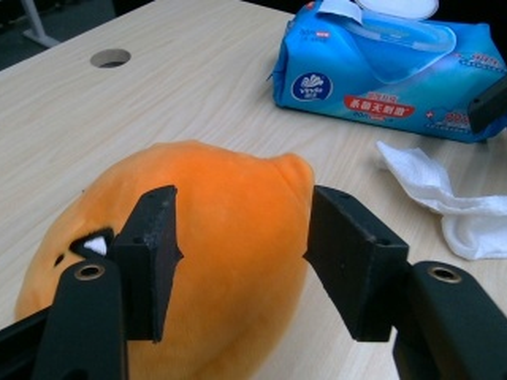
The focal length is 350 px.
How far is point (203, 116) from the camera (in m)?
0.345
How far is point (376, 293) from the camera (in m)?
0.075
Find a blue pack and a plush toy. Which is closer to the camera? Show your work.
Blue pack: pixel (381, 70), depth ≈ 29.4 cm
Plush toy: pixel (243, 192), depth ≈ 14.9 cm
Depths: 14.9 < 29.4
Closer: plush toy
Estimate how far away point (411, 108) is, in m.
0.303
